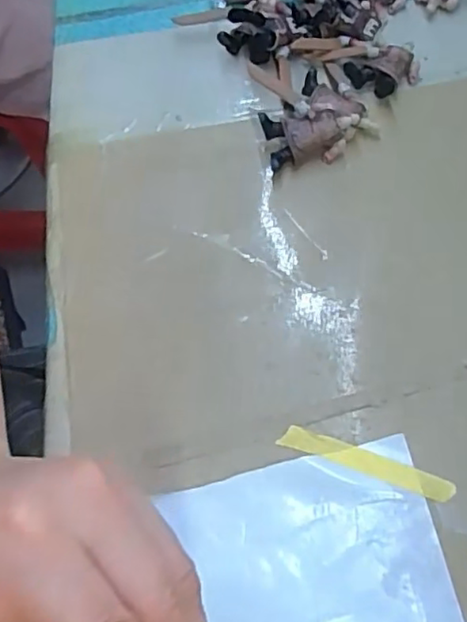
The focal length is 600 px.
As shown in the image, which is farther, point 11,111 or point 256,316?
point 11,111

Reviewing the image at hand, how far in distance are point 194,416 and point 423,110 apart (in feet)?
0.793

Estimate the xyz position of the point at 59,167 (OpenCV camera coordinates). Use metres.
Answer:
(-0.106, -0.093, 0.388)

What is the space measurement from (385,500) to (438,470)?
0.029 m

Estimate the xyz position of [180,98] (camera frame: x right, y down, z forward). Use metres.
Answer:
(-0.035, -0.147, 0.401)

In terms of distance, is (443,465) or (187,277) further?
(187,277)

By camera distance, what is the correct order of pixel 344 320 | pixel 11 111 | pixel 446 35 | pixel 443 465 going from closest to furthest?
pixel 443 465
pixel 344 320
pixel 446 35
pixel 11 111

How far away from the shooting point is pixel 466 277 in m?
0.319

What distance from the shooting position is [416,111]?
1.229 ft

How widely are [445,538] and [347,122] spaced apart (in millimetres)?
231

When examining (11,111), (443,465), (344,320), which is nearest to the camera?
(443,465)

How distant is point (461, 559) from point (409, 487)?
0.035 meters

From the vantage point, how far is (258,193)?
1.178ft

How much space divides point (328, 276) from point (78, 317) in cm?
13.5

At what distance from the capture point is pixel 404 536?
0.912ft

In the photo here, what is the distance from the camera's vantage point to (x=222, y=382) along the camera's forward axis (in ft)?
1.047

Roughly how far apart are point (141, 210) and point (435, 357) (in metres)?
0.188

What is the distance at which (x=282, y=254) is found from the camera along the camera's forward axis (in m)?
0.343

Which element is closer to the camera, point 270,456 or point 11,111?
point 270,456

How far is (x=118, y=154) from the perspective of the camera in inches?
15.16

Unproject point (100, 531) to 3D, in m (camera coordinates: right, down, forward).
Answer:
(-0.036, 0.060, 0.195)

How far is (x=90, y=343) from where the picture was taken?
1.103 feet

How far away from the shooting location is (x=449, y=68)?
0.387 meters
